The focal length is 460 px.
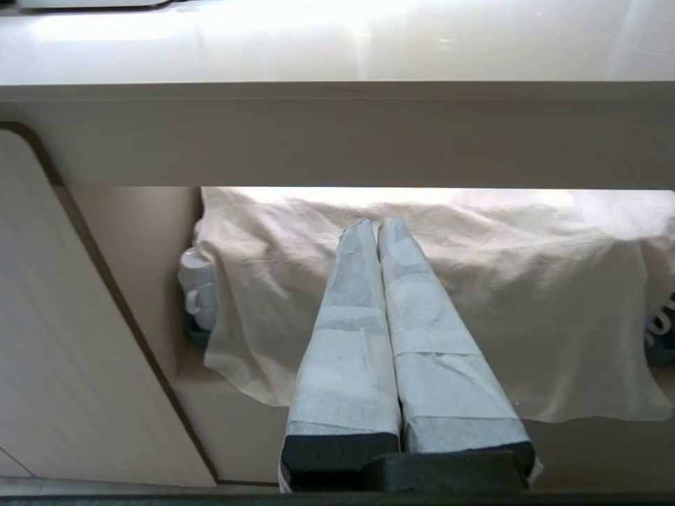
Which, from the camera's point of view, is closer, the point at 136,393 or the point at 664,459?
the point at 136,393

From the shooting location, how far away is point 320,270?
0.69 m

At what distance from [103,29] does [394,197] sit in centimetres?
43.0

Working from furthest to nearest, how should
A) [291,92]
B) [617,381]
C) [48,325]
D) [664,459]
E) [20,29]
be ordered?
[664,459] > [617,381] > [48,325] > [20,29] > [291,92]

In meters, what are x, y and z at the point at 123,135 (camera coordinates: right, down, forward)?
(-0.194, -0.106, 0.414)

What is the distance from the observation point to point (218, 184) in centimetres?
44.6

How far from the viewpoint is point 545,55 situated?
392mm

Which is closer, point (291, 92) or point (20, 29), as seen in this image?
point (291, 92)

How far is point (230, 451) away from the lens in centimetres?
86.8

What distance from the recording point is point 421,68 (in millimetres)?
379

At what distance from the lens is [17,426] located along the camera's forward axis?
2.708 ft

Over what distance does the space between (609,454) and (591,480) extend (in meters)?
0.11

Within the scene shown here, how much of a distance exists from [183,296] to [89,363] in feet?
0.54

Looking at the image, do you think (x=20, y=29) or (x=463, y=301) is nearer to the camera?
(x=20, y=29)

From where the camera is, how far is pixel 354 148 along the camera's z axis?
0.41 metres

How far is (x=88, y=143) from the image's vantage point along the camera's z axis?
0.42m

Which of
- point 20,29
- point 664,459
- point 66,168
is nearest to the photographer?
point 66,168

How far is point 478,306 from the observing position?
67.2cm

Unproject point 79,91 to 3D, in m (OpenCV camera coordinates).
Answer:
(-0.215, -0.135, 0.381)

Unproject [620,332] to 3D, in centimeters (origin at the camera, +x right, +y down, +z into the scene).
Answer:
(40.5, 11.4, 65.0)

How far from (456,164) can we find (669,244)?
1.409 feet

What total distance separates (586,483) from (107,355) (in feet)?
2.91

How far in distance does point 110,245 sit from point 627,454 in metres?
0.89
